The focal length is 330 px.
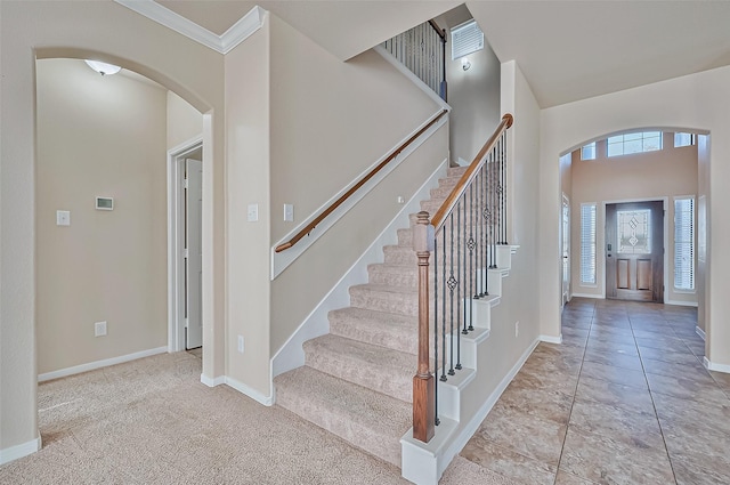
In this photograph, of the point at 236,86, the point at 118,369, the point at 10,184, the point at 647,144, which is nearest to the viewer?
the point at 10,184

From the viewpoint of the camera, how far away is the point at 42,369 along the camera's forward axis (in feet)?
8.84

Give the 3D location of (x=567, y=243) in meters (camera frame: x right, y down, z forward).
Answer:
(4.03, 0.02, 6.54)

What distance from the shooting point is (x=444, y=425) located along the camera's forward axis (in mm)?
1692

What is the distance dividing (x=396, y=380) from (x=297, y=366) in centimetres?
84

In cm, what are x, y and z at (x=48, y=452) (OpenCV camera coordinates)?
(-169, 112, 175)

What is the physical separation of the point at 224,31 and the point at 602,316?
239 inches

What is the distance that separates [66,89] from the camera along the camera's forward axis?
2.84 metres

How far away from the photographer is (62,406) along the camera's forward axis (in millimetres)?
2254

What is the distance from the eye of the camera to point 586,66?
9.53 feet

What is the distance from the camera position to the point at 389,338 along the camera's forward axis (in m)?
2.34

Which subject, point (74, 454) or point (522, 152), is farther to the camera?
point (522, 152)

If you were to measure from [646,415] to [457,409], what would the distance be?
4.67ft

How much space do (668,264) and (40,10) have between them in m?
8.89

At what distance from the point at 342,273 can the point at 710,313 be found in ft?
10.9

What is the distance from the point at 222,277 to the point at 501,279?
83.9 inches

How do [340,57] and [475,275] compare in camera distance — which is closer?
[475,275]

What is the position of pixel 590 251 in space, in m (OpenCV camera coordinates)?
(4.85, 0.20, 7.07)

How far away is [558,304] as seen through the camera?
371cm

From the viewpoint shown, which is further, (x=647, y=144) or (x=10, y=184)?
(x=647, y=144)

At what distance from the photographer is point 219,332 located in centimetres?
260

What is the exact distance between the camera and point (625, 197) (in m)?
6.68

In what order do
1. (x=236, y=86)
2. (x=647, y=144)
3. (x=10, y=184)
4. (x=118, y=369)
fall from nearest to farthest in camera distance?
1. (x=10, y=184)
2. (x=236, y=86)
3. (x=118, y=369)
4. (x=647, y=144)
